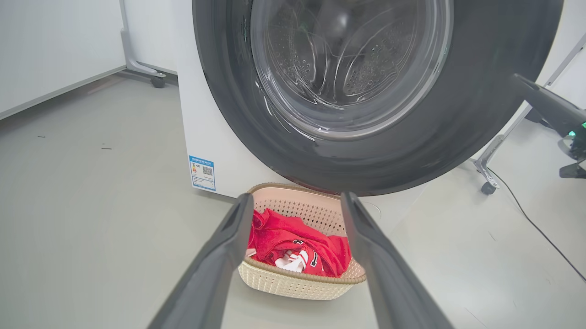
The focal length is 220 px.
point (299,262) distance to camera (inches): 17.2
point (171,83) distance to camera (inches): 43.5
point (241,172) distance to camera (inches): 21.9
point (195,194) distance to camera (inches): 24.6
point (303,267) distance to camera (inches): 17.1
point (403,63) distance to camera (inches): 14.8
